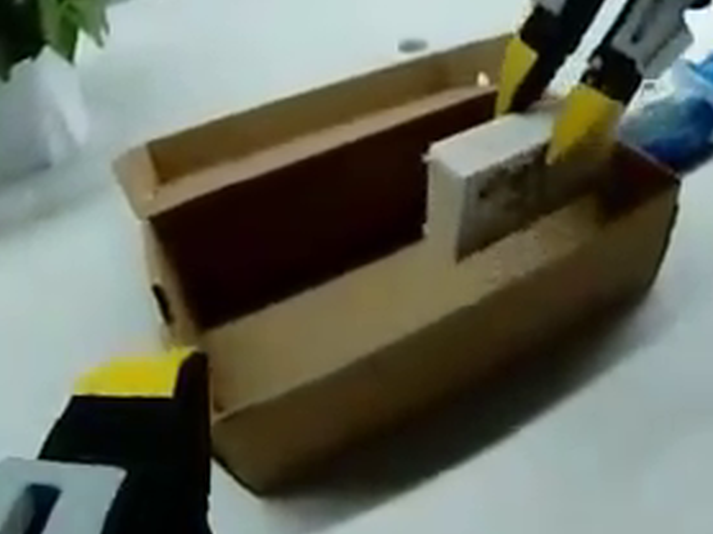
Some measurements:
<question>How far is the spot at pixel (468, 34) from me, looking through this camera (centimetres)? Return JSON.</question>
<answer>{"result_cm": 62.8}</answer>
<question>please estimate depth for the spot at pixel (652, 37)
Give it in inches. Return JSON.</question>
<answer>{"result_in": 8.1}</answer>
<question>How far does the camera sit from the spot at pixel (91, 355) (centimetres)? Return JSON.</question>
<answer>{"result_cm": 37.5}</answer>
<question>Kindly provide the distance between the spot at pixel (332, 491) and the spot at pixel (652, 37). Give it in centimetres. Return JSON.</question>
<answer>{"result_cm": 28.7}</answer>
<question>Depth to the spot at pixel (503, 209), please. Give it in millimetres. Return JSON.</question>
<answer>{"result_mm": 268}</answer>
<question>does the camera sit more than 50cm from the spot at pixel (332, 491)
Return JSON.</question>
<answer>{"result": false}</answer>
